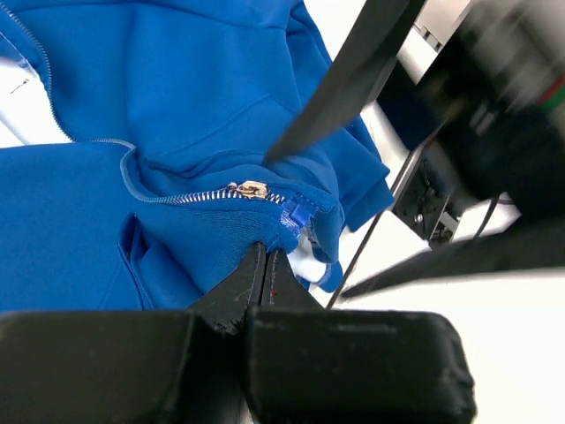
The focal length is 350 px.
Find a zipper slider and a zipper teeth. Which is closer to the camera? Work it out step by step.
Zipper slider: pixel (250, 189), depth ≈ 15.0 cm
Zipper teeth: pixel (48, 88), depth ≈ 31.7 cm
Depths: 15.0 < 31.7
Closer: zipper slider
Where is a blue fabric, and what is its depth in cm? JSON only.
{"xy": [197, 81], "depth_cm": 36.6}
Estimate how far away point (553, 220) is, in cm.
12.6
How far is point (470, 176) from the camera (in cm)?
17.8
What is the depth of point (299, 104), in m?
0.397
